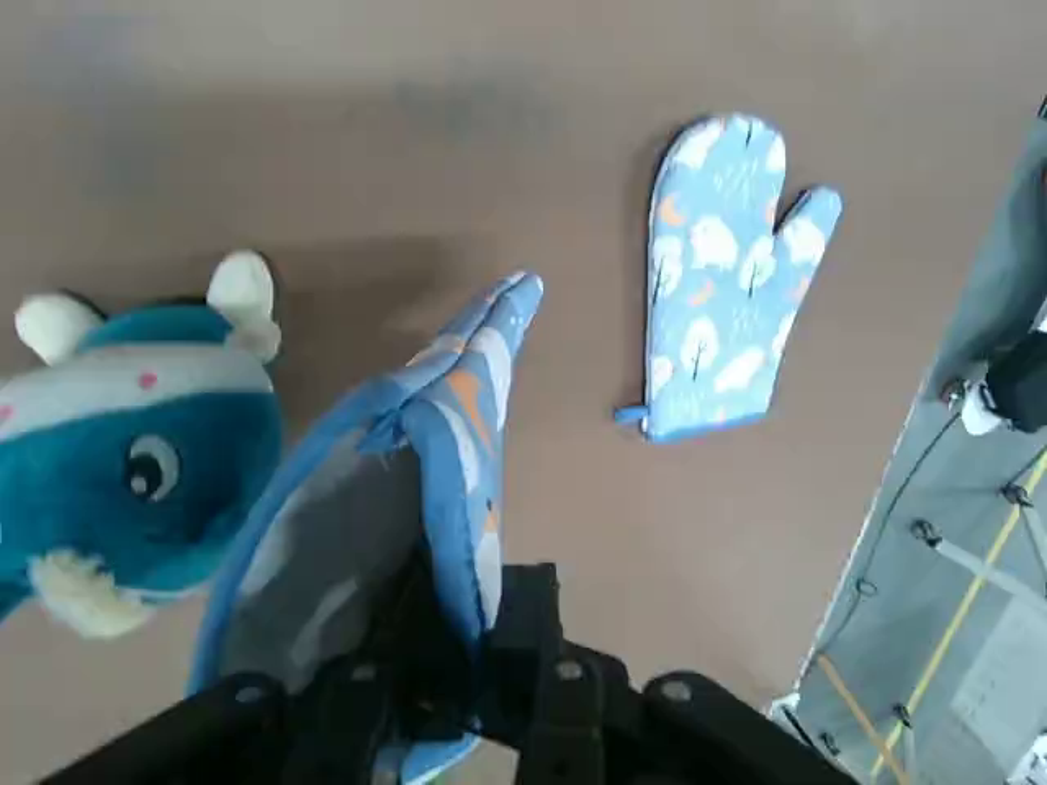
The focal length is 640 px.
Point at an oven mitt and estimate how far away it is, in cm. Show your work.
Position in the image: (728, 273)
Endpoints: (657, 441), (773, 128)
Size in pixels = √((773 − 657)² + (441 − 128)²) = 334 px
Real size ≈ 25.8 cm
Depth = focal length × real size ÷ size in pixels = 640 × 25.8 ÷ 334 = 49.4 cm
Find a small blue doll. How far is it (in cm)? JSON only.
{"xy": [139, 442], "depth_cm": 24.7}
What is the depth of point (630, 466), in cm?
58.0
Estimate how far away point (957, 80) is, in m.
0.497
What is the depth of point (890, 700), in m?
2.953
